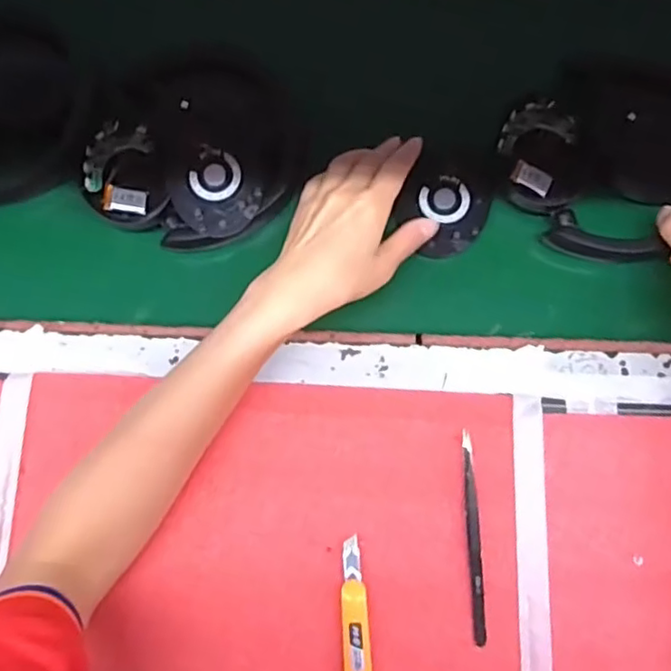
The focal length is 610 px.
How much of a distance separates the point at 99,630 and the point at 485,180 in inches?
16.29

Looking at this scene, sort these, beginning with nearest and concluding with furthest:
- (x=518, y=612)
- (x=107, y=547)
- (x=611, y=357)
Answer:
1. (x=107, y=547)
2. (x=518, y=612)
3. (x=611, y=357)

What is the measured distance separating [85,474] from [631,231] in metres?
0.405

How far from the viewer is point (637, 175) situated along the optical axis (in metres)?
0.453

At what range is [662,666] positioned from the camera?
0.382 meters

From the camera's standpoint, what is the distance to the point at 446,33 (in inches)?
18.84

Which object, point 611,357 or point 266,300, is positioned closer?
point 266,300

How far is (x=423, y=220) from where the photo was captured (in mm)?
435

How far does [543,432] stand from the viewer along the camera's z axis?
1.384ft

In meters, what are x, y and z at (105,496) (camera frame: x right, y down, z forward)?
(-0.133, 0.093, 0.352)

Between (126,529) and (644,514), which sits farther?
(644,514)

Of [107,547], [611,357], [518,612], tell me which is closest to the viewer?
[107,547]

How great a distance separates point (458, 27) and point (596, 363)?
27.6 centimetres

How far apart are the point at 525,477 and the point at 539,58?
1.021 feet

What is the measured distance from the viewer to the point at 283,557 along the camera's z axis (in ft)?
1.351

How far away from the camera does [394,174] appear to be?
0.419 metres

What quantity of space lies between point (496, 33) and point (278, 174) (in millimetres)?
201

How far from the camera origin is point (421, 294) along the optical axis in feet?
1.484

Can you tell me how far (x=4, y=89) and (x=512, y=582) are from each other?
20.53 inches

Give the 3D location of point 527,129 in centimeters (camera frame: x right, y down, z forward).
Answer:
(14.5, -15.5, 46.4)

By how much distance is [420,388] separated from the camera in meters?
0.440

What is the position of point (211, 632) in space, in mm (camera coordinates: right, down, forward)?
(-82, 196, 403)

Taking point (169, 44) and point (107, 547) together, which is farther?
point (169, 44)
